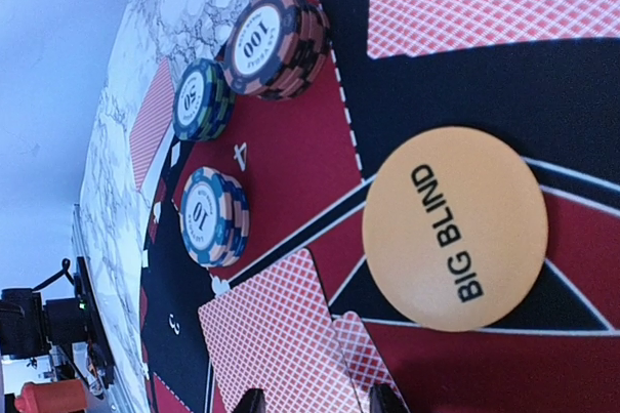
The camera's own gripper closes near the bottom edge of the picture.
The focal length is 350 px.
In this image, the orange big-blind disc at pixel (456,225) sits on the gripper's right.
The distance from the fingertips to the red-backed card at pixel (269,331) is four centimetres.
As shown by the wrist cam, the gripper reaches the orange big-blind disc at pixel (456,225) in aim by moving up.
